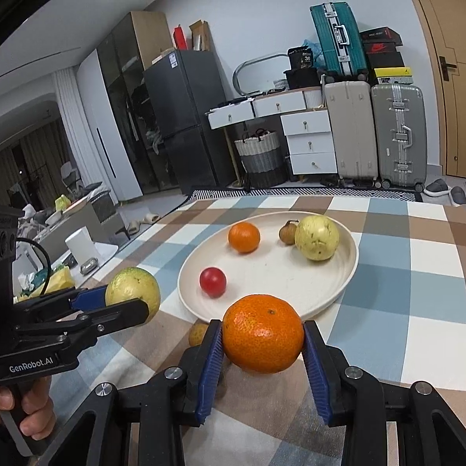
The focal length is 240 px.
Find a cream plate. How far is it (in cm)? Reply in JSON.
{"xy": [275, 269], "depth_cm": 27.8}
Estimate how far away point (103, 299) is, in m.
0.16
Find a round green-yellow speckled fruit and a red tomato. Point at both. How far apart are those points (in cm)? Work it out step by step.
Round green-yellow speckled fruit: pixel (133, 282), depth ≈ 16.4 cm
Red tomato: pixel (213, 282), depth ≈ 25.1 cm
Offset across the image ≈ 4.7 cm
Depth offset = 25.1 − 16.4 = 8.7 cm
Distance = √(offset across the image² + depth offset²) = √(4.7² + 8.7²) = 9.9 cm
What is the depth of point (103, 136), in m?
2.40
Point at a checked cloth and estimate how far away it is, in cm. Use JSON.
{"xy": [443, 303], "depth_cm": 18.0}
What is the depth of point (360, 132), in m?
1.35
